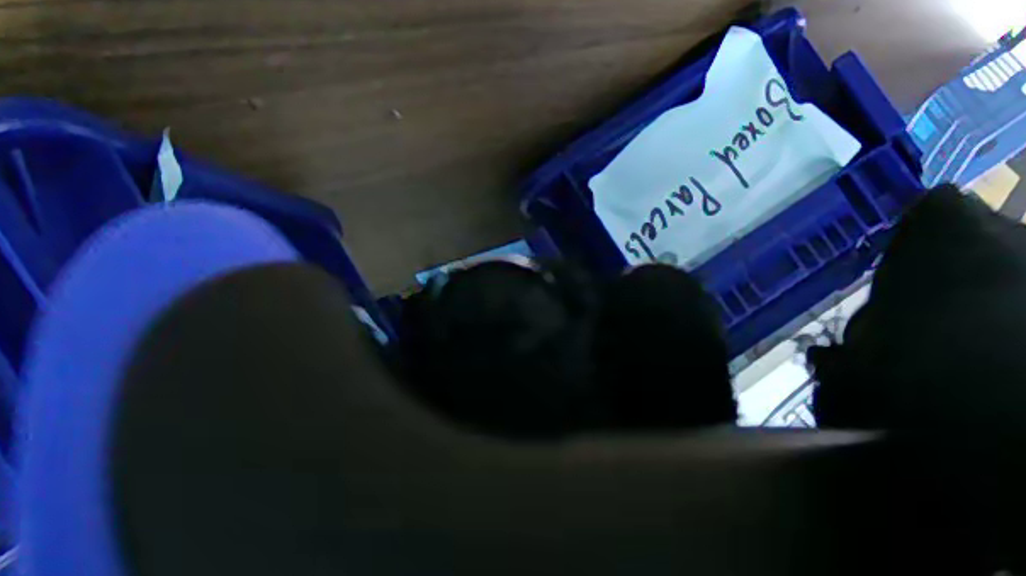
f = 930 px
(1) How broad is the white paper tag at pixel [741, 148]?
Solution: 3.2 in
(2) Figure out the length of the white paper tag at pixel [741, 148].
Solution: 4.9 in
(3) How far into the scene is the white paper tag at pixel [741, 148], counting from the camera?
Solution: 20.0 in
